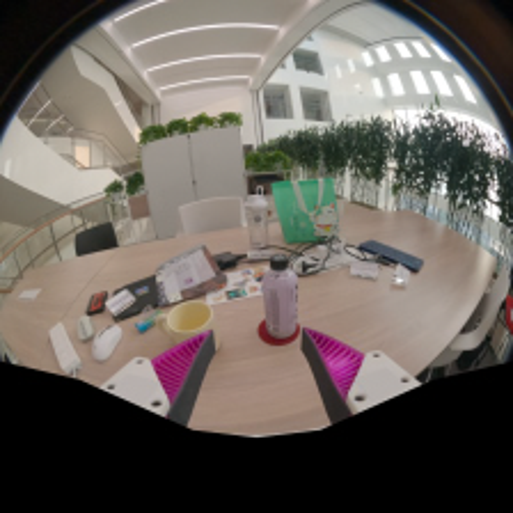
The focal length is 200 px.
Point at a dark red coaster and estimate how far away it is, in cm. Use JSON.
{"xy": [262, 333], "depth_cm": 40.3}
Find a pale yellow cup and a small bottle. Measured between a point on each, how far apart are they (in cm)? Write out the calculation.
Pale yellow cup: pixel (188, 319), depth: about 38.8 cm
Small bottle: pixel (280, 282), depth: about 33.4 cm
Offset across the image: about 20.3 cm
Depth offset = 38.8 - 33.4 = 5.4 cm
Total distance = sqrt(offset across the image^2 + depth offset^2) = sqrt(20.3^2 + 5.4^2) = 21.0 cm
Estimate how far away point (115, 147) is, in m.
4.320
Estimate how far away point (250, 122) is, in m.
6.499
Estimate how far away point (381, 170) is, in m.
2.238
